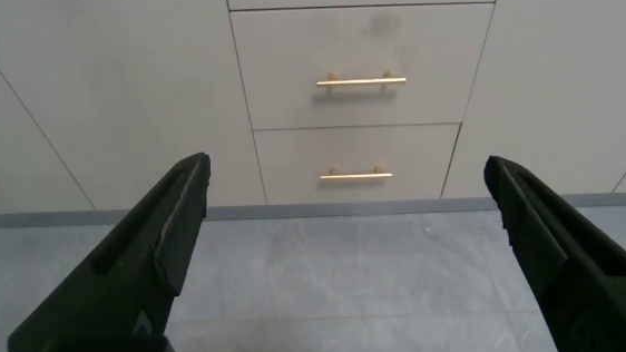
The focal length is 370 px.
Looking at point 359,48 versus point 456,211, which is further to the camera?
point 456,211

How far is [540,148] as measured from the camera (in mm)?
767

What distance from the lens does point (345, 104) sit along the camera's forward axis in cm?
68.0

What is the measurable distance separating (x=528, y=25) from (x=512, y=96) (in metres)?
0.139

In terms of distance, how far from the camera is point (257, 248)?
2.856 feet

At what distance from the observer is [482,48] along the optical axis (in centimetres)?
59.9

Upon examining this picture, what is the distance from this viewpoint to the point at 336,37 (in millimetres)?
587

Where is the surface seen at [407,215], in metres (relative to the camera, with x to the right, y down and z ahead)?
(0.242, 0.101, 0.928)

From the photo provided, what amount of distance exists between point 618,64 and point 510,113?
0.187 meters

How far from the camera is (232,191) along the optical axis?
2.806ft

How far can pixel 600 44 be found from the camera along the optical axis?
591 millimetres

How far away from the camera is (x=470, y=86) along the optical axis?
653mm

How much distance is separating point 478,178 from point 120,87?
0.766m

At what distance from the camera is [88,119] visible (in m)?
0.707

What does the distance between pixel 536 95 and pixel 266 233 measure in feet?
2.138

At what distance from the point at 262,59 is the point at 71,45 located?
307mm

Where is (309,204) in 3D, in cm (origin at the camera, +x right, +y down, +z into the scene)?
(-0.9, 6.9, 89.3)

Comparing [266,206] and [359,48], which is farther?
[266,206]

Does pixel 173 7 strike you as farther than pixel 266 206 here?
No

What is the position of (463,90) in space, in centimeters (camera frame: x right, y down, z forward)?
(27.8, -15.7, 65.9)

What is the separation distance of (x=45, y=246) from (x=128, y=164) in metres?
0.357
